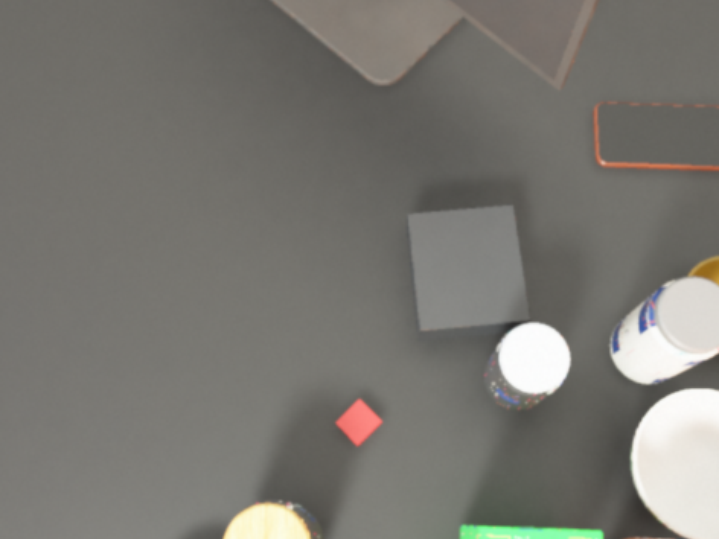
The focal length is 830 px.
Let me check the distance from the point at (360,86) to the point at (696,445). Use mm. 510 mm
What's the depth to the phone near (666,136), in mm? 877 mm
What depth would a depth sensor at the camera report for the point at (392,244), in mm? 860 mm
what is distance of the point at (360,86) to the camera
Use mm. 915 mm
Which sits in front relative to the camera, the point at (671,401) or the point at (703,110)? the point at (671,401)
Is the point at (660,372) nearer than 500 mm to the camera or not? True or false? false
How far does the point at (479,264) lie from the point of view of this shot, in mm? 801 mm
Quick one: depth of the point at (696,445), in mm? 787 mm
